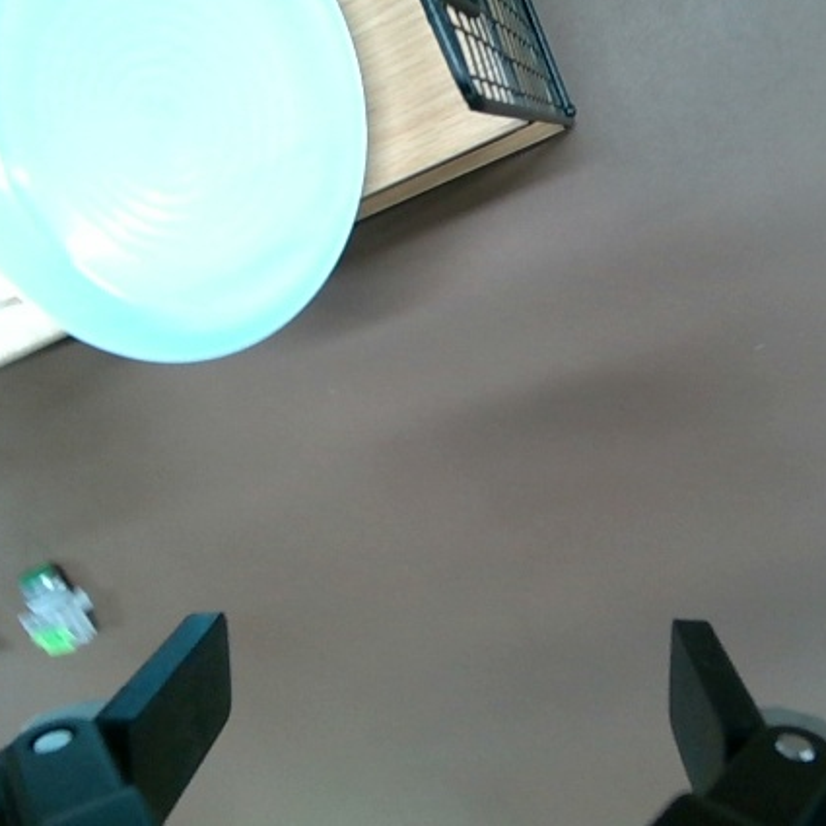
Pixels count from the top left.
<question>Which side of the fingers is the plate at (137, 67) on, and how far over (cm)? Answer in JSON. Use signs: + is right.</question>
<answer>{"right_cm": -13.1}</answer>
